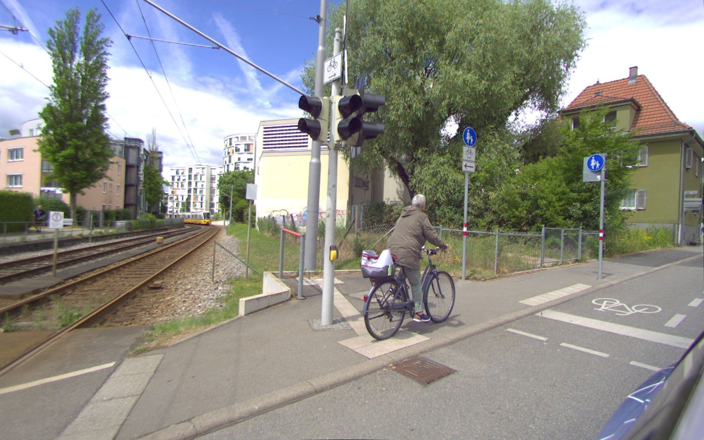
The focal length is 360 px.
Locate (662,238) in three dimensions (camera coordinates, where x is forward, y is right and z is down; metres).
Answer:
(20.61, 17.82, 1.25)

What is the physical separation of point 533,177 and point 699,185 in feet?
61.7

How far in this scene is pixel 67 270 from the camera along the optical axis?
10594mm

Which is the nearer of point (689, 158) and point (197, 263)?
point (197, 263)

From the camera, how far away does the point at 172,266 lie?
12.2 m

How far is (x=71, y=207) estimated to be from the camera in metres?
33.4

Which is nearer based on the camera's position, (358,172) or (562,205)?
(562,205)

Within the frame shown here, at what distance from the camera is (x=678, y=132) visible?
22544mm

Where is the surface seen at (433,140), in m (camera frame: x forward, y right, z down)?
(20.84, 4.95, -4.15)

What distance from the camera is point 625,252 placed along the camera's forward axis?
15.2 m

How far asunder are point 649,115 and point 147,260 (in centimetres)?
3142

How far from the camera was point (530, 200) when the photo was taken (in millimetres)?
15949

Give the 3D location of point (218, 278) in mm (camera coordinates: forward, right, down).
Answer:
(10232, -3611, 1692)

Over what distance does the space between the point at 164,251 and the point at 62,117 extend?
2216cm

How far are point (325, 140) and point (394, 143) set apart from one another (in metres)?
18.9

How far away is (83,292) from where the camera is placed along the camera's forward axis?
25.9 ft

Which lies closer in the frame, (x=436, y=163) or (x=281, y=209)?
(x=436, y=163)

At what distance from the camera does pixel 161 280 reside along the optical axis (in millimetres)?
9672

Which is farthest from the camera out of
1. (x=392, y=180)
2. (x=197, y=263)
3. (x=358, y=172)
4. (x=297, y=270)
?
(x=392, y=180)

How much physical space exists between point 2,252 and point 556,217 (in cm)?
2176

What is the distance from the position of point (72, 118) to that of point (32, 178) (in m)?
10.8

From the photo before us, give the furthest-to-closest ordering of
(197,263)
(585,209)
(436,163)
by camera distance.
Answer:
1. (436,163)
2. (585,209)
3. (197,263)

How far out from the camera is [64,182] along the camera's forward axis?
32700mm
